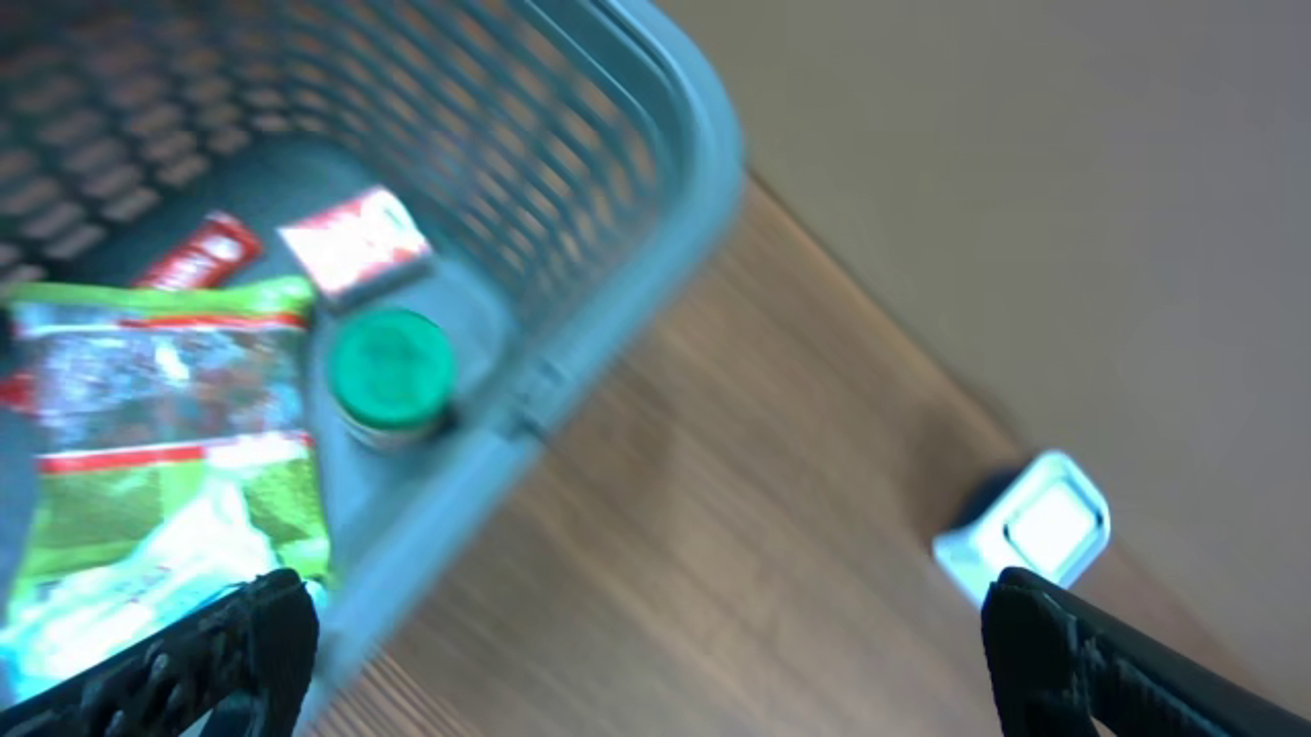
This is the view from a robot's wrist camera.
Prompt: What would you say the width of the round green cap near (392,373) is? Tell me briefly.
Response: Close to 0.065 m.

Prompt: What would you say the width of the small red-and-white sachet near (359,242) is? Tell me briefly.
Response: Close to 0.074 m.

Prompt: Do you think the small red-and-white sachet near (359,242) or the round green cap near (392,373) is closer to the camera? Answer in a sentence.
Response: The round green cap is in front.

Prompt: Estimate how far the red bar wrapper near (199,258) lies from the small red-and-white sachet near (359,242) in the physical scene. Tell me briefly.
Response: Estimated: 0.092 m.

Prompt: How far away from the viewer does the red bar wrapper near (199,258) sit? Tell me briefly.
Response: 0.405 m, roughly.

